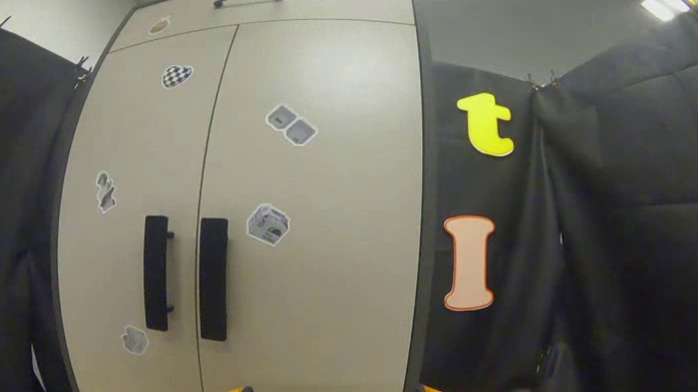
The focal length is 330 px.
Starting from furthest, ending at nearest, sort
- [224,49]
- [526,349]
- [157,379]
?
[526,349]
[224,49]
[157,379]

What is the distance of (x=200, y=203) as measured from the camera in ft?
1.15

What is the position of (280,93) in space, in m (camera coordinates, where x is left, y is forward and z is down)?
(0.083, 0.381, -0.149)

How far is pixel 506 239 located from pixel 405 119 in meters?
0.75

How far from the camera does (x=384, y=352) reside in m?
0.31

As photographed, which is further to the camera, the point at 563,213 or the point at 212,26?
the point at 563,213

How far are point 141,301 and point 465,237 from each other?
0.86m

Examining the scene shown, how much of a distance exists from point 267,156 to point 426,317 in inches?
10.81

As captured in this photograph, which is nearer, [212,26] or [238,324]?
[238,324]

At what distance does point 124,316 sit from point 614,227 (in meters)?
1.04

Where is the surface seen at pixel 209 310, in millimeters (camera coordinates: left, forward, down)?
(150, 297, 133)

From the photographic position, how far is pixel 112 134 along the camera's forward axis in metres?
0.38

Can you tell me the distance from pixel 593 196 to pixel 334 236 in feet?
2.65

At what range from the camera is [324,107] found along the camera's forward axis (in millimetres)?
376

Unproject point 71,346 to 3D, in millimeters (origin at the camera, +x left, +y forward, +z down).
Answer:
(451, 313, 242)

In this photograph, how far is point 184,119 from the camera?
1.231 ft

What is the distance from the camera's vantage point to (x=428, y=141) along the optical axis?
1.187 ft

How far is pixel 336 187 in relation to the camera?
0.35m

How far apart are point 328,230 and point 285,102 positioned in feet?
0.61

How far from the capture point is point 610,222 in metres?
0.64

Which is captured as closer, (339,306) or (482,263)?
(339,306)

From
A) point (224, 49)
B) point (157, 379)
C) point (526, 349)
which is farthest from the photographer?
point (526, 349)

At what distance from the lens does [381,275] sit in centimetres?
33.2
